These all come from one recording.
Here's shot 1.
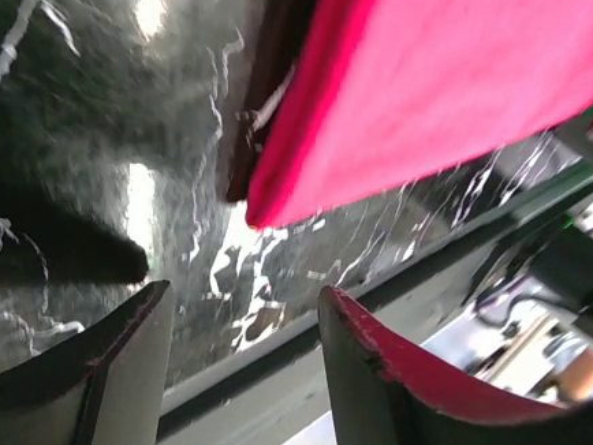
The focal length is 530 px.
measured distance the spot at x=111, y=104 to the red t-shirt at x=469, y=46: 10.9cm
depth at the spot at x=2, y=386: 7.2cm
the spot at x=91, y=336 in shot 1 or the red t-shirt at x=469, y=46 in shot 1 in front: the spot at x=91, y=336 in shot 1
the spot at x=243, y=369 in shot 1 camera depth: 24.9cm
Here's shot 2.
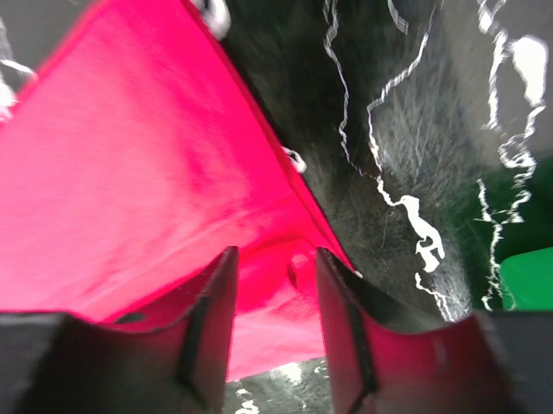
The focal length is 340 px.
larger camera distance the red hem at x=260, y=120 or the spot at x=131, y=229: the spot at x=131, y=229
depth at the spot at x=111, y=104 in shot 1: 10.2cm
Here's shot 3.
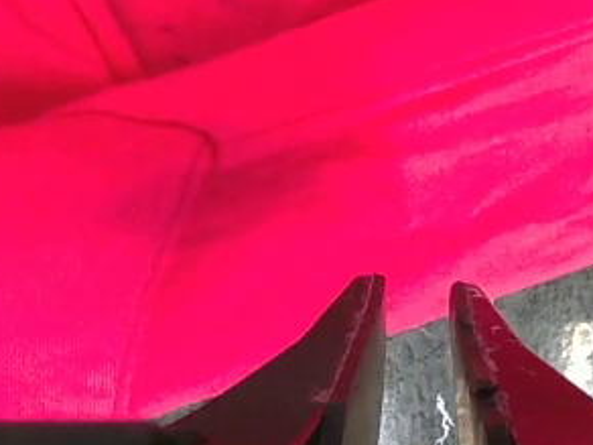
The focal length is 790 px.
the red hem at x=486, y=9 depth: 15.5cm
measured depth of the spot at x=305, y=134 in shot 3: 16.1cm
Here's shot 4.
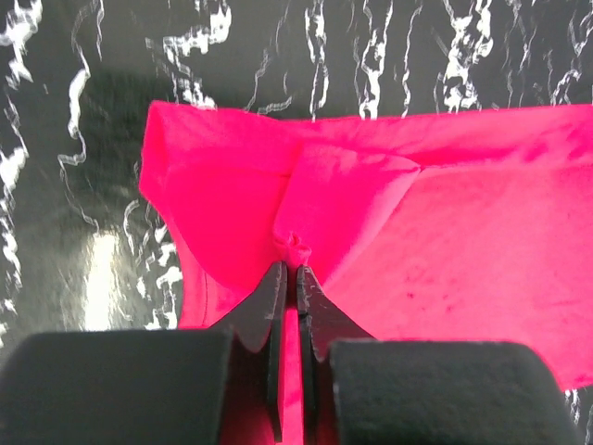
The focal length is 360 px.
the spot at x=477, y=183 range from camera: 39.2cm
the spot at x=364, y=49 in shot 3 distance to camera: 15.4cm
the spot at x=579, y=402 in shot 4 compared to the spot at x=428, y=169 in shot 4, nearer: the spot at x=428, y=169 in shot 4
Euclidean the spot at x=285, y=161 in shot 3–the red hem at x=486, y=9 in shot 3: 5.1cm
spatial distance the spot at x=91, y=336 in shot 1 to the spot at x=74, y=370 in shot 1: 1.7cm
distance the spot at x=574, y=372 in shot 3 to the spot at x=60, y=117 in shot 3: 15.0cm
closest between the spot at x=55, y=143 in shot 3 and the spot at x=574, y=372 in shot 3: the spot at x=55, y=143 in shot 3
